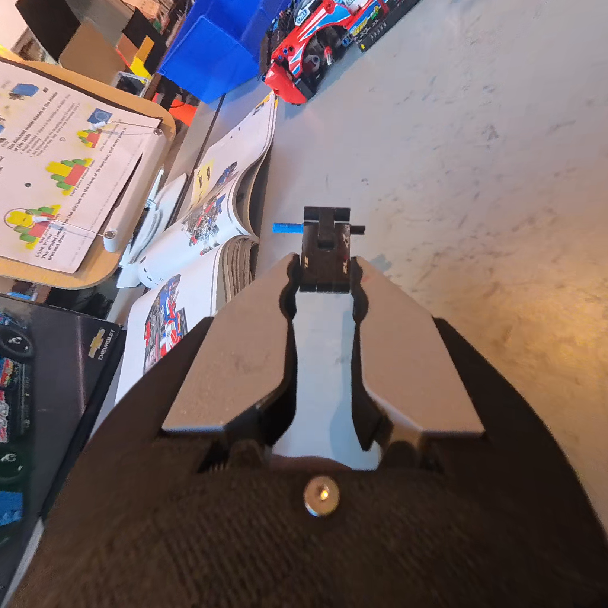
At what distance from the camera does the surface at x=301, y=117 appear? Maybe 31.2 centimeters.
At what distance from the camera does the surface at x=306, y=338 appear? Maybe 19.7 centimeters.
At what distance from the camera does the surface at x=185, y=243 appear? Maybe 31.9 centimeters.
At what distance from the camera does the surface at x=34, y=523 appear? Maybe 44.5 centimeters.
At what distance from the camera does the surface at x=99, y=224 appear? Maybe 42.5 centimeters.
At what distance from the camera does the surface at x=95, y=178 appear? Maybe 44.3 centimeters.
